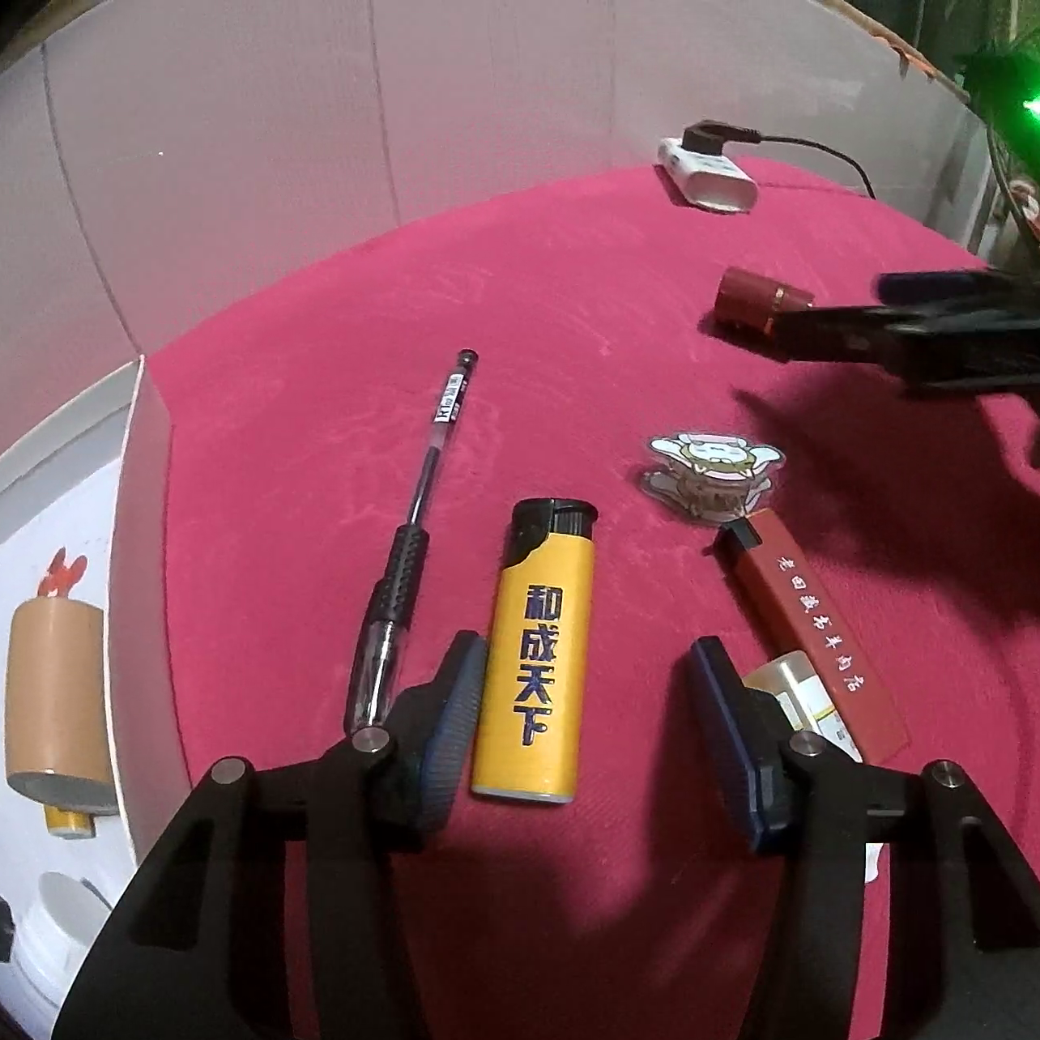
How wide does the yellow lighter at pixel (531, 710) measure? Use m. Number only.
0.023

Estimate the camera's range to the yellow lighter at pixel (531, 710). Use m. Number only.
0.105

